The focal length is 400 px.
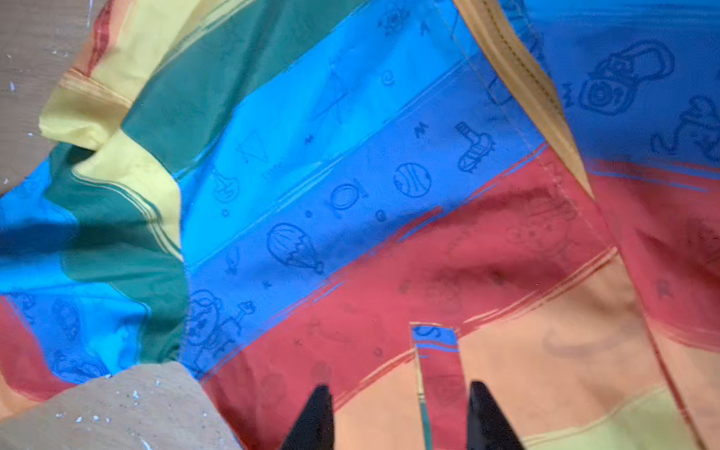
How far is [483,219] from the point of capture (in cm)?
18.5

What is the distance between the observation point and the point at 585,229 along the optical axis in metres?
0.172

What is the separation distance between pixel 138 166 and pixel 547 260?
0.239 metres

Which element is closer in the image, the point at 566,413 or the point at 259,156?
the point at 566,413

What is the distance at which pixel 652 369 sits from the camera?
0.559 ft

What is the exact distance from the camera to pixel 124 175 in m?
0.262

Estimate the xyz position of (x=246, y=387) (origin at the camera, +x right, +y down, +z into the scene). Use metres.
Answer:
(-0.067, 0.089, 0.259)

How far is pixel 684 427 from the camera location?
0.168 meters

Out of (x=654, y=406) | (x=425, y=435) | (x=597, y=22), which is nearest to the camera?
(x=597, y=22)

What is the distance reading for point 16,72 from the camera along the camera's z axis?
0.310m

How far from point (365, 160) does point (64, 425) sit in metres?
0.324

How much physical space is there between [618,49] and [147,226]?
27.6cm

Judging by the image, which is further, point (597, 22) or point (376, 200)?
point (376, 200)

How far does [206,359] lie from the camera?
27.0 centimetres

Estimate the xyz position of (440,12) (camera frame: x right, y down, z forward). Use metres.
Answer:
(0.038, -0.093, 0.176)

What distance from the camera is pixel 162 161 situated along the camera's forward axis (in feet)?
0.809

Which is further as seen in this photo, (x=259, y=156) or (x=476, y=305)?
(x=259, y=156)

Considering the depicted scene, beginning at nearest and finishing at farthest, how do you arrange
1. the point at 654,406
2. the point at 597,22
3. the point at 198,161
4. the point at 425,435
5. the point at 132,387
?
the point at 597,22, the point at 654,406, the point at 425,435, the point at 198,161, the point at 132,387

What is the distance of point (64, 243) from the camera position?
11.43 inches

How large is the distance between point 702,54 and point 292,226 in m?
0.196

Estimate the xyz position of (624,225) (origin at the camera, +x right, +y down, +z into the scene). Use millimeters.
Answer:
(108, 0, 158)

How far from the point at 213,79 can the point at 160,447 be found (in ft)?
0.796

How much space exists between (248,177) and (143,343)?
142 mm
